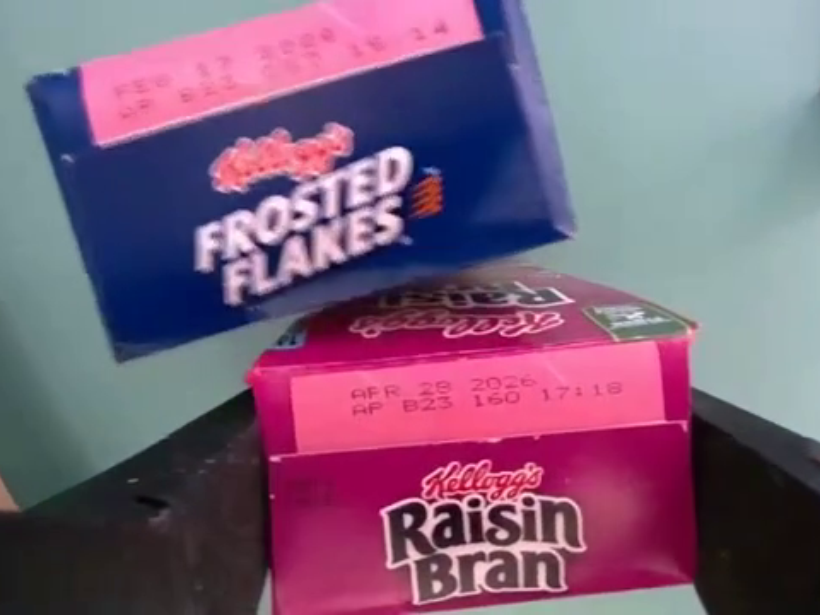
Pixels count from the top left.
Give the depth of the pink Raisin Bran box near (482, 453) relative to the camera. [cm] Digits only.
Answer: 8.0
I need to line up with the pink Raisin Bran box. How far sideways (cm)?
Answer: 0.3 to the left
